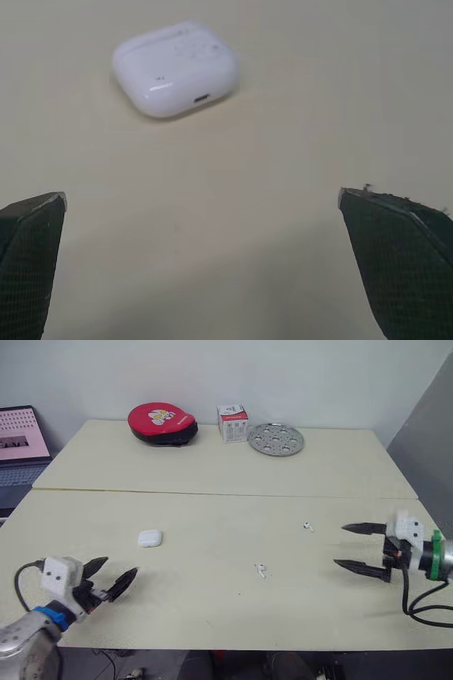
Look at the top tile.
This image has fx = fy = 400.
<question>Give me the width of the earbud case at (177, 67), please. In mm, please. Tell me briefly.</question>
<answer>47 millimetres wide.</answer>
